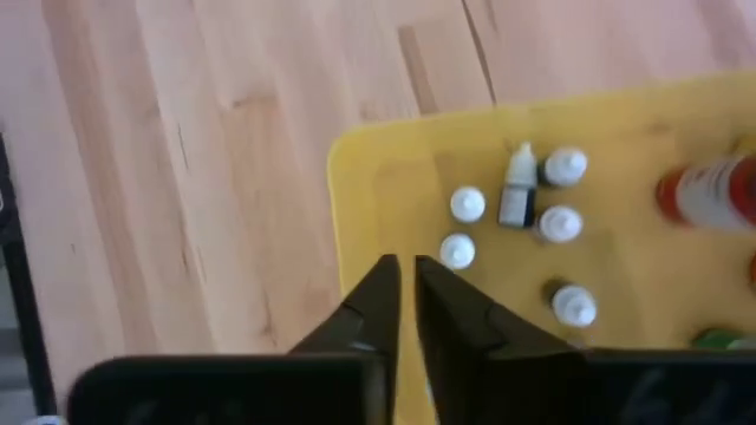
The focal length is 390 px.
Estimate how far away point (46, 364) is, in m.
0.290
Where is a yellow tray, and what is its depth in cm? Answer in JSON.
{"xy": [663, 272], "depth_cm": 21.2}
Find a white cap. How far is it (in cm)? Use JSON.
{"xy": [457, 247], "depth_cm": 19.4}
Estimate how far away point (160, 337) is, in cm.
27.2
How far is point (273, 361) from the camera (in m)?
0.035
